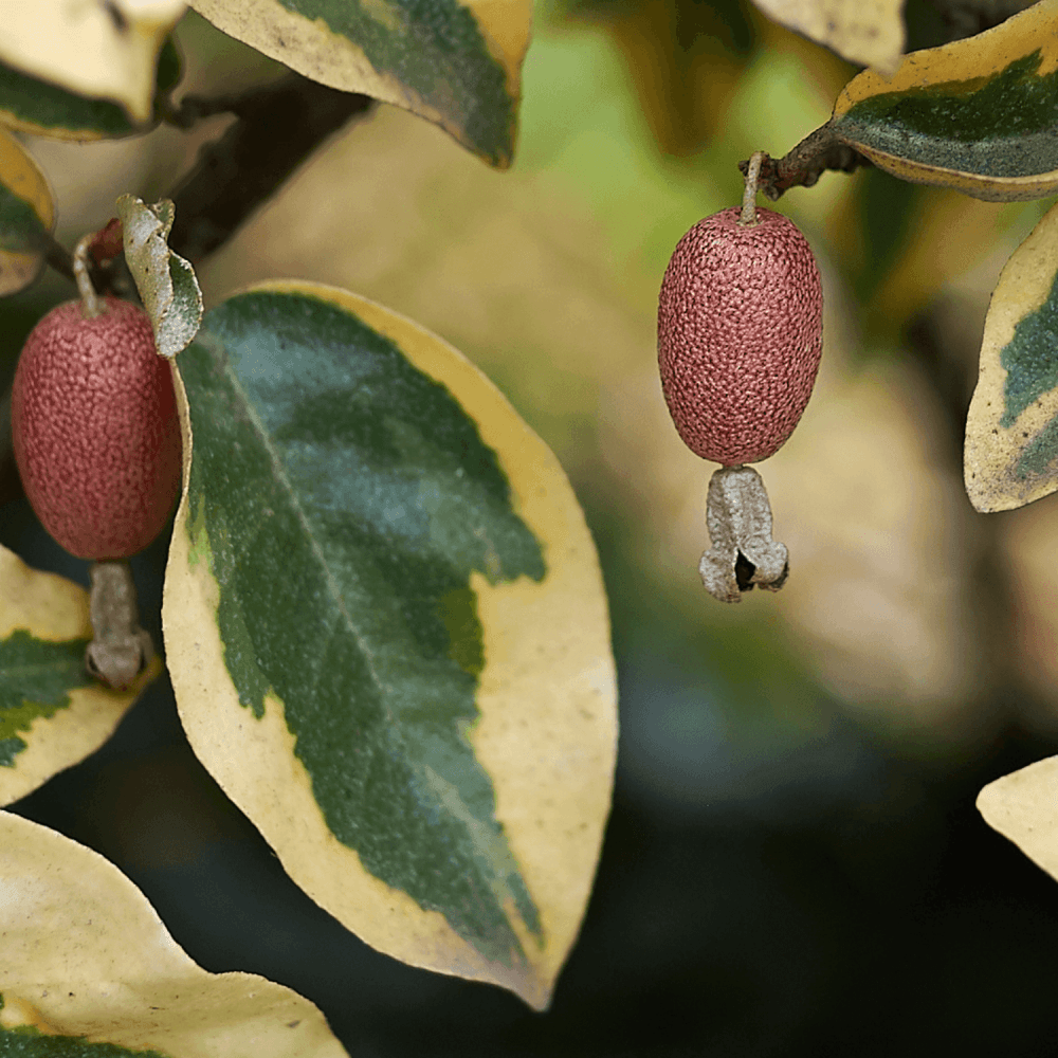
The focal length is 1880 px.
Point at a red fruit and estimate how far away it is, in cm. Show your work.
Position in the image: (97, 429)
Endpoints: (78, 302), (110, 558)
Size in pixels = √((110 − 78)² + (558 − 302)²) = 258 px
True size ≈ 1.6 cm
Distance = focal length × true size / size in pixels = 1880 × 1.6 / 258 = 11.7 cm
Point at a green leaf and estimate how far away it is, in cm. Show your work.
Position in the image: (390, 633)
Endpoints: (274, 284), (533, 1003)
Size in pixels = √((533 − 274)² + (1003 − 284)²) = 764 px
True size ≈ 5.0 cm
Distance = focal length × true size / size in pixels = 1880 × 5.0 / 764 = 12.3 cm
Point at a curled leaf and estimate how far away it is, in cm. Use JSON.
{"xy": [160, 273], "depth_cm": 10.5}
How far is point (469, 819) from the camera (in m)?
0.122
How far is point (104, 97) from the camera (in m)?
0.129
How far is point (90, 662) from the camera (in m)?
0.129
